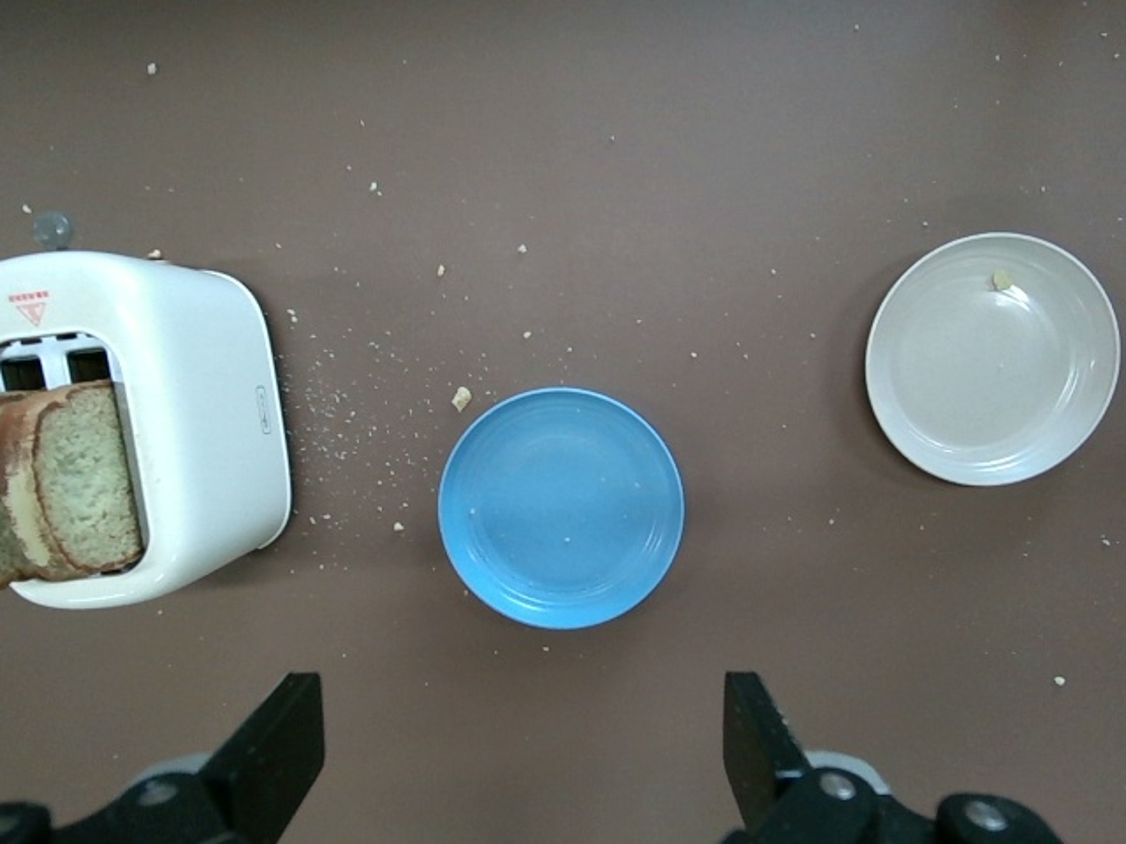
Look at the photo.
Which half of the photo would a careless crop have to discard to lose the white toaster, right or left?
Left
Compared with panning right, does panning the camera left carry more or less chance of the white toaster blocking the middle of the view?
More
